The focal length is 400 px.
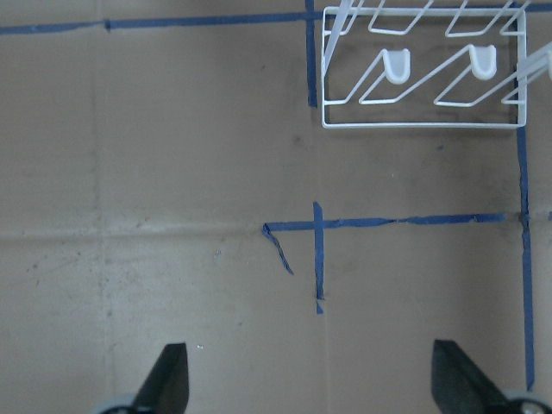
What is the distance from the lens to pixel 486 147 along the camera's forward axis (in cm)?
46.2

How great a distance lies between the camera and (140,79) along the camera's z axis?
464 millimetres

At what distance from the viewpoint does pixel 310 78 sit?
0.463 meters

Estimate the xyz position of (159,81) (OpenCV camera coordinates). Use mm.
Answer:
(-136, -145, 463)

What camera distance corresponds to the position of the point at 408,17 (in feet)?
1.519

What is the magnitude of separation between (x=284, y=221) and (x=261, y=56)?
7.55 inches

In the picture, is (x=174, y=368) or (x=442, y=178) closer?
(x=174, y=368)

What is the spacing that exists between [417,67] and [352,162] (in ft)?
0.433

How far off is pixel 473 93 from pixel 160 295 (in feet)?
1.405

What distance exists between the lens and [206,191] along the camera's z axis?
18.24 inches

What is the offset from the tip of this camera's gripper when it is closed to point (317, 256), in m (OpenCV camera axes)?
(0.034, 0.000, 0.303)

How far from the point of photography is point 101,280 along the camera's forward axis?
464 mm

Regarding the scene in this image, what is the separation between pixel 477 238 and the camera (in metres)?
0.462

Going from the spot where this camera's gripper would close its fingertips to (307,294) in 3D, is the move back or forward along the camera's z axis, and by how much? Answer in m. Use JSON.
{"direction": "forward", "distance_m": 0.303}

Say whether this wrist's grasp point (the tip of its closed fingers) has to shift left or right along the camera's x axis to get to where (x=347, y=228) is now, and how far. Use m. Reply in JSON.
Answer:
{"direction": "right", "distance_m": 0.068}

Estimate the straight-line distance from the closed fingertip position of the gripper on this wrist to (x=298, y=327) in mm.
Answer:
314

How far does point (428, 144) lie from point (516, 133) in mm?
103

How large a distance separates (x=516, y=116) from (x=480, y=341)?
0.863 ft

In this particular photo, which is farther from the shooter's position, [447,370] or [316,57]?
[316,57]

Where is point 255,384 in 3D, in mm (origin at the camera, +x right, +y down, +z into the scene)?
(-26, 204, 463)

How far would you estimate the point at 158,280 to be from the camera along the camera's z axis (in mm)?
463

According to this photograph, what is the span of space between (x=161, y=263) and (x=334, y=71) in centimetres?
29.8

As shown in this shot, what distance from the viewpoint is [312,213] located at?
463 mm

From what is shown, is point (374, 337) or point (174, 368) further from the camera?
point (374, 337)

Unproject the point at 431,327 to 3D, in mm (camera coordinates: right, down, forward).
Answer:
(177, 139, 462)
